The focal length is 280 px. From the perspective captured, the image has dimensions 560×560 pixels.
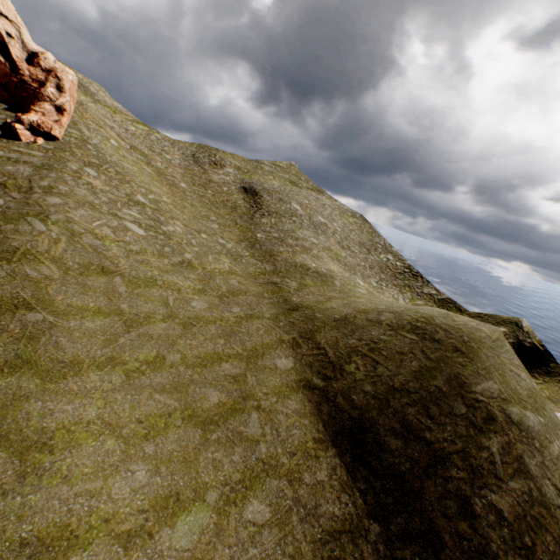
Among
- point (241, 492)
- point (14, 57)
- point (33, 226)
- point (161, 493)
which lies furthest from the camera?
point (14, 57)

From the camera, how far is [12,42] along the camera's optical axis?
74.6 feet

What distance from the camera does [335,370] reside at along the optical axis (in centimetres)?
1572

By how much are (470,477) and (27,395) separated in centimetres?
1782

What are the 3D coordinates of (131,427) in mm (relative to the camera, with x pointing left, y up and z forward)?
(6017, -5981, 11359)

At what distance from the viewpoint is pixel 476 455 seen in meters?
12.0

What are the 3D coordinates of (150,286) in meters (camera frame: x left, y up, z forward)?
(8.34, -0.42, 17.97)

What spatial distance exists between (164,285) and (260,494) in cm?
1307

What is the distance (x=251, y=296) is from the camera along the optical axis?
21.9 meters

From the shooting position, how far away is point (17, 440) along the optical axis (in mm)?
9492

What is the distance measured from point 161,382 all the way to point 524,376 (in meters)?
19.6

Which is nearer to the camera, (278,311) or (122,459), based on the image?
(122,459)

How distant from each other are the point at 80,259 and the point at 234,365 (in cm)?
1085

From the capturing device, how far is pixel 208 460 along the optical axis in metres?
11.6

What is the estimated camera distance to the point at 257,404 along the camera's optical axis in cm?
1410

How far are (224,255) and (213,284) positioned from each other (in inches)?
197

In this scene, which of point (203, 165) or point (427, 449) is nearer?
point (427, 449)

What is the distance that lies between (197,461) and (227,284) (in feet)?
41.9

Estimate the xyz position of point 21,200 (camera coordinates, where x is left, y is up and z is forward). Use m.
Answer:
(15.73, 4.82, 17.03)

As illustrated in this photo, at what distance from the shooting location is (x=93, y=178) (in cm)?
2223

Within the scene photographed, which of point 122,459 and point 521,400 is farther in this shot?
point 521,400

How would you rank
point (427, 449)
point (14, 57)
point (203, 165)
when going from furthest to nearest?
point (203, 165), point (14, 57), point (427, 449)

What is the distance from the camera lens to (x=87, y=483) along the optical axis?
9469mm
